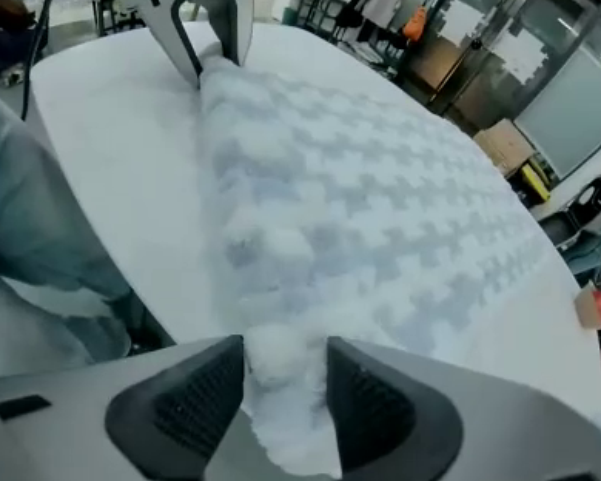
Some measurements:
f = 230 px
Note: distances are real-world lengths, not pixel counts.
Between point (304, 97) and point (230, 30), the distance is 101 mm.
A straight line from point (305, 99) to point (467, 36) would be 3665 mm long.
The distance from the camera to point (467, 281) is 185 mm.
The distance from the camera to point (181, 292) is 114 mm.
